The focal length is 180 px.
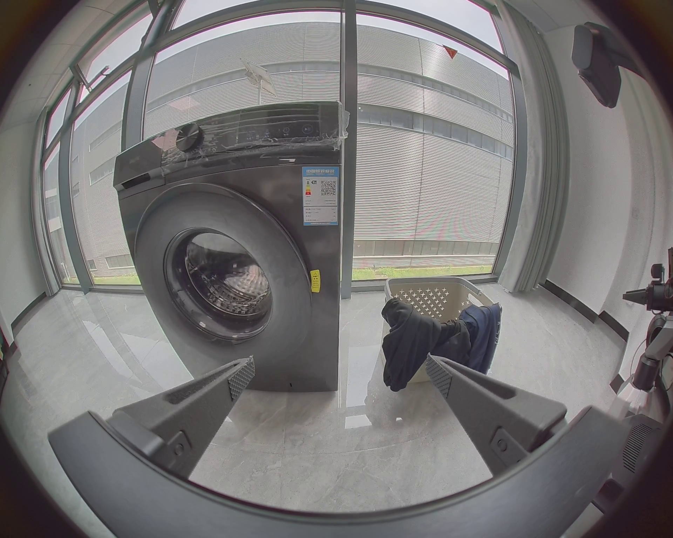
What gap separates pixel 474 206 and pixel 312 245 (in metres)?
1.457

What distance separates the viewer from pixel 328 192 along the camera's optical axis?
1.051 feet

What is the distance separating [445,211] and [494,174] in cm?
58.7

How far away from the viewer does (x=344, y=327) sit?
93.7 cm

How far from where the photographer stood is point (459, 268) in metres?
1.390

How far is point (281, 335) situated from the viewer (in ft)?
1.333

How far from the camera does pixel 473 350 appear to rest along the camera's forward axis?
18.53 inches

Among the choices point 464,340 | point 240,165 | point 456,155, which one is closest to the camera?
point 240,165

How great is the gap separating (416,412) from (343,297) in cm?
78.6

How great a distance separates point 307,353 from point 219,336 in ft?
0.855

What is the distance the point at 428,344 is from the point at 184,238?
0.682 meters

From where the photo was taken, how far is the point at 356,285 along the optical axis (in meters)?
1.271

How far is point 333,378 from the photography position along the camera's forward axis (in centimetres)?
55.3

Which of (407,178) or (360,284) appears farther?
(360,284)

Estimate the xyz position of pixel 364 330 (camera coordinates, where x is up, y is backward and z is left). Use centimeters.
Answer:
(-32.2, -91.8, -14.5)

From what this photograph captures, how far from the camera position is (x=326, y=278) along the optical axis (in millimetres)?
395

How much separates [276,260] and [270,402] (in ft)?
1.841

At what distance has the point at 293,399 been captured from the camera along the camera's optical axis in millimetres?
567

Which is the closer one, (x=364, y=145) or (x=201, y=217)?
(x=201, y=217)

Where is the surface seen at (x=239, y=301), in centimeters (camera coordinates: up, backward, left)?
(-9.5, -48.8, 27.9)

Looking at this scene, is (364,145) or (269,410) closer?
(269,410)

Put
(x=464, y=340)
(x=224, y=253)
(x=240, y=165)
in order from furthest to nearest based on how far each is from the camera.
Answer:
(x=464, y=340), (x=224, y=253), (x=240, y=165)

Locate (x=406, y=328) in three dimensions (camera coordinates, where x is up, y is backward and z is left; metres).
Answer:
(-0.160, -0.459, -0.188)
